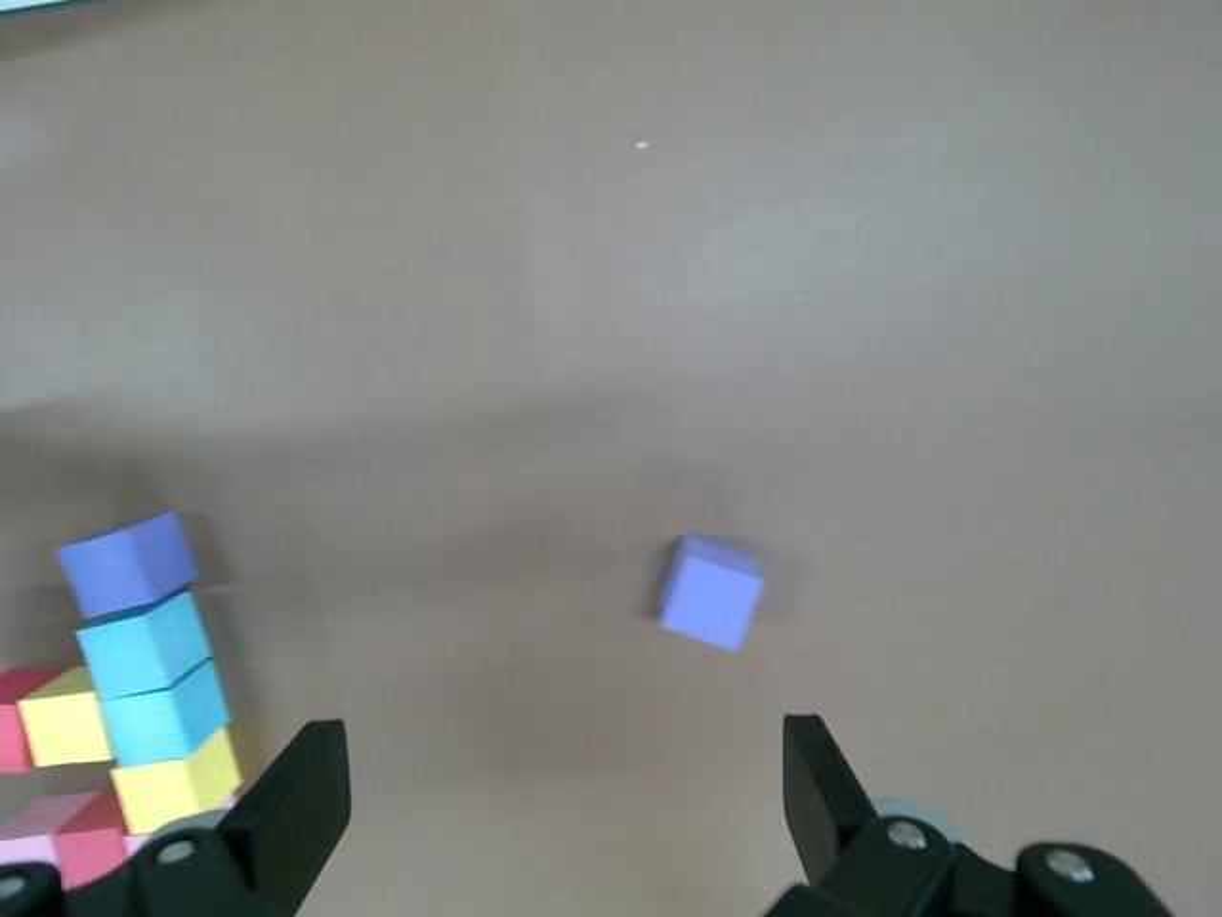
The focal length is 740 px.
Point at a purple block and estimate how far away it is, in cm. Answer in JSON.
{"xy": [713, 591], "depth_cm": 55.5}
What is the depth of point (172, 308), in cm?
59.2
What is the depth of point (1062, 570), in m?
0.60
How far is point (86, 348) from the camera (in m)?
0.60
